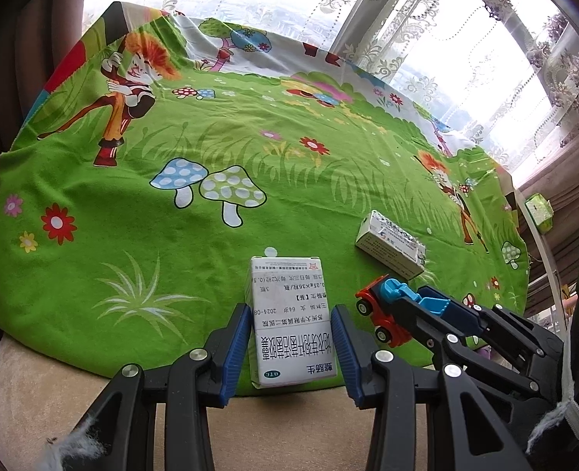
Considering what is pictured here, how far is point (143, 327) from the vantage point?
0.393 feet

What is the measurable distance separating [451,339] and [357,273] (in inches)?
4.55

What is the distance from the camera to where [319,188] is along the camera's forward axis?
0.802 ft

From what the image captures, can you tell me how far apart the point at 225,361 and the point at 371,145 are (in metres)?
0.376

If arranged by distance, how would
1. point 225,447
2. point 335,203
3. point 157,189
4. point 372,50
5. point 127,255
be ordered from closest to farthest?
1. point 225,447
2. point 127,255
3. point 157,189
4. point 335,203
5. point 372,50

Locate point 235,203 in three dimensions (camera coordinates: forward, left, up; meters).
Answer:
(0.194, 0.045, 0.026)

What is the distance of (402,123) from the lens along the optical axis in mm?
504

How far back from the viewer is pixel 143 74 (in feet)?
0.782

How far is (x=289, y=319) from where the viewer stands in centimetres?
11.2

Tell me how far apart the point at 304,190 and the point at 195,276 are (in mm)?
135

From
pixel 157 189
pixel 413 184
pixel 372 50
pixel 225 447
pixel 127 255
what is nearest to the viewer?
pixel 225 447

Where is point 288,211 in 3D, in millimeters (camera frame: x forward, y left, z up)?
(211, 1, 21)

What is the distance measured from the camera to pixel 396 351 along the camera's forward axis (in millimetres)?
174

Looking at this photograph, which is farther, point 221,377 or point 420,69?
point 420,69

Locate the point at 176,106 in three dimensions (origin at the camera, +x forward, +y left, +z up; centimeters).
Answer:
(24.6, 14.2, 16.4)

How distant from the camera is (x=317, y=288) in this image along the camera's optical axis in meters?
0.125

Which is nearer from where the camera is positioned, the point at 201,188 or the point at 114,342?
the point at 114,342

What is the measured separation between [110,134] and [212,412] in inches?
10.53

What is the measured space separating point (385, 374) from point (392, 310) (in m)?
0.083

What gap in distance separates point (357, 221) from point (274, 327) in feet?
0.534

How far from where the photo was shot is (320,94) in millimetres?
419

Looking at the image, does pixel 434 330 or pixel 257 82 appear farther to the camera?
pixel 257 82

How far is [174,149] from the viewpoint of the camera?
8.10 inches
